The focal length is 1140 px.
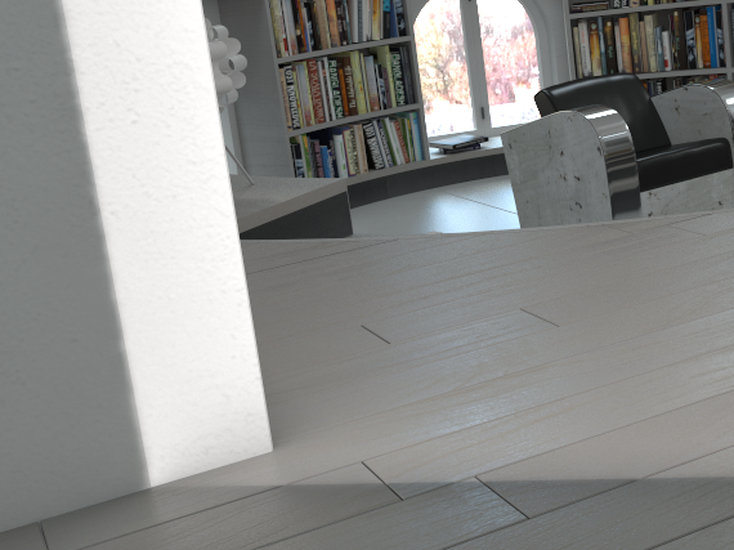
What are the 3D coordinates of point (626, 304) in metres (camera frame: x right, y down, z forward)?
(0.43, 0.05, 1.90)

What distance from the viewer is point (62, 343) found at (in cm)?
140

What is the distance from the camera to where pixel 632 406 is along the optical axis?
149 cm

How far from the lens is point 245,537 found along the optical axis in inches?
51.5

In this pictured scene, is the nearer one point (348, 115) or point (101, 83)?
point (101, 83)

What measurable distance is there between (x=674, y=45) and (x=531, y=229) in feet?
14.4

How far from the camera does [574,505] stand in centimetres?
126

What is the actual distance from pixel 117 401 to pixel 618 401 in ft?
2.10

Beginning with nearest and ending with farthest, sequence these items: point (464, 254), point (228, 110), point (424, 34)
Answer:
point (464, 254) → point (228, 110) → point (424, 34)

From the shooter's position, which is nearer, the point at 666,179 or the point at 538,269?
the point at 538,269

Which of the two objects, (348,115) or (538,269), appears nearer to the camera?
(538,269)

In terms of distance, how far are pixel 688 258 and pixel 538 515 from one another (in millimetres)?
990

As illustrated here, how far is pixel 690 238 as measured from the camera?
2232mm

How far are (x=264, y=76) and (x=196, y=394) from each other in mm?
4695

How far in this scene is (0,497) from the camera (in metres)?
1.41

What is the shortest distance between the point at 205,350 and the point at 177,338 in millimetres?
40

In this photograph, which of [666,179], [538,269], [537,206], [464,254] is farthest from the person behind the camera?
[537,206]

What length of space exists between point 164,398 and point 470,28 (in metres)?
5.83

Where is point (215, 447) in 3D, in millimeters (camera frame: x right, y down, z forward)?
(-191, 218, 1498)

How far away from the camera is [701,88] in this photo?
15.3 feet

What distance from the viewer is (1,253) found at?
135 centimetres

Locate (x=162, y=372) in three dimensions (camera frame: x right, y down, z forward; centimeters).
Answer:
(-25, 12, 145)

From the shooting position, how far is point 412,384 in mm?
1685
